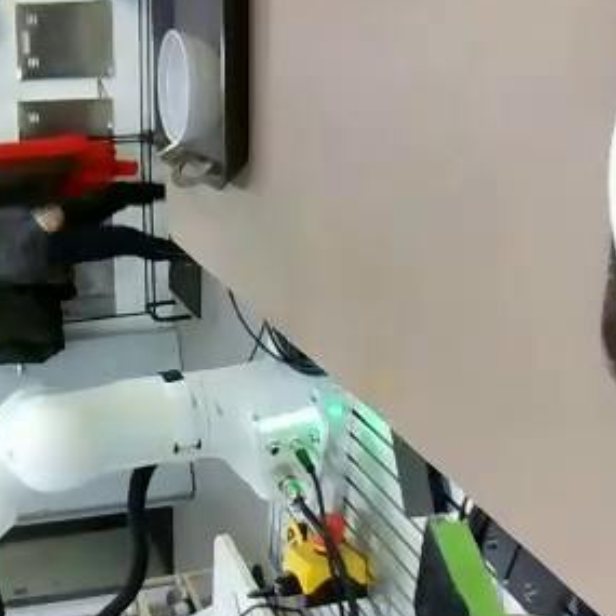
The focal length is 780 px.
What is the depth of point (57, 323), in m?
4.59
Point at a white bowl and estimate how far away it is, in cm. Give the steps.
Position in the image: (189, 61)
Endpoints: (189, 35), (189, 139)
Span in the image = 139 − 35 = 104 px
Physical span ≈ 10.2 cm
Depth = focal length × physical span ÷ span in the image = 780 × 10.2 ÷ 104 = 76.5 cm
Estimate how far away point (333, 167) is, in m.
0.57
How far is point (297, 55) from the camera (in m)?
0.60
